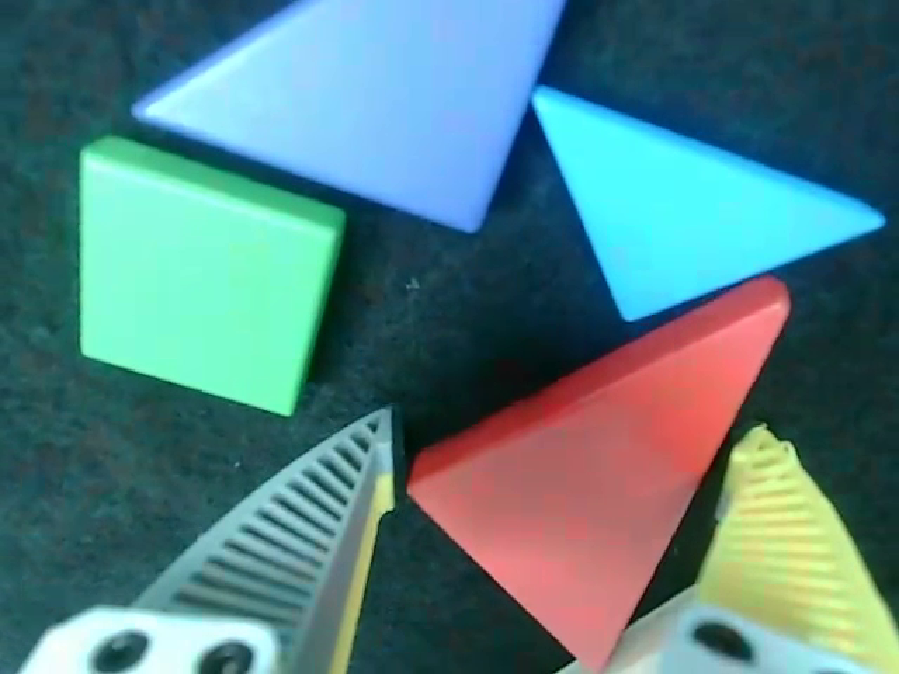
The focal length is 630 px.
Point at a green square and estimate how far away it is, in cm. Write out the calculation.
Location: (205, 274)
Endpoints: (81, 241), (321, 312)
Size in pixels = sqrt((321 - 81)**2 + (312 - 241)**2) = 250 px
True size ~ 3.5 cm
Depth = focal length * true size / size in pixels = 630 * 3.5 / 250 = 8.8 cm
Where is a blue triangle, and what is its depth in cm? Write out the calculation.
Location: (676, 211)
Endpoints: (653, 313), (713, 146)
Size in pixels = sqrt((713 - 653)**2 + (313 - 146)**2) = 177 px
True size ~ 2.4 cm
Depth = focal length * true size / size in pixels = 630 * 2.4 / 177 = 8.5 cm
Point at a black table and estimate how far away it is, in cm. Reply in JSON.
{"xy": [464, 322], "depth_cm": 10.7}
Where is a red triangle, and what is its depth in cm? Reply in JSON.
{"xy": [590, 478], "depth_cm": 10.9}
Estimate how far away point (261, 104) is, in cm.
7.7
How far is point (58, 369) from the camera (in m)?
0.119
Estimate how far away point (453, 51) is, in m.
0.072
